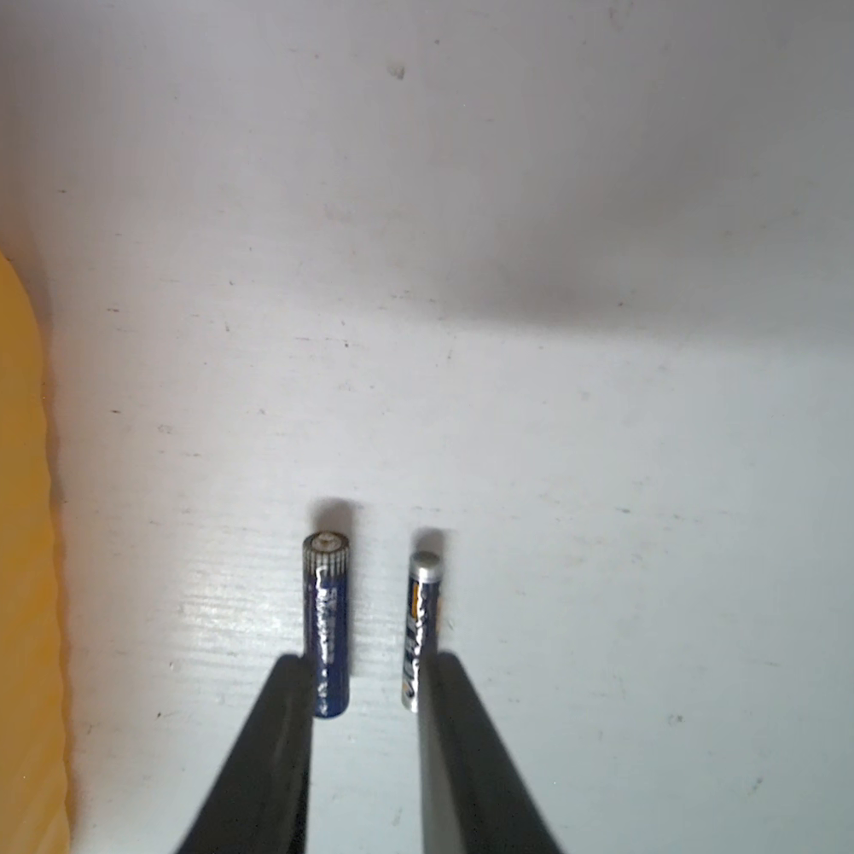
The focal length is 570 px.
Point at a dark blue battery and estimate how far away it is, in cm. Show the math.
Position in the image: (326, 549)
Edges: (326, 531), (326, 717)
Span in pixels = 717 - 531 = 186 px
Physical span ~ 5.0 cm
Distance = focal length * physical span / span in pixels = 570 * 5.0 / 186 = 15.3 cm
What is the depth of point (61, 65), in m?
0.149
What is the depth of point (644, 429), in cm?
15.4
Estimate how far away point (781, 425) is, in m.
0.152
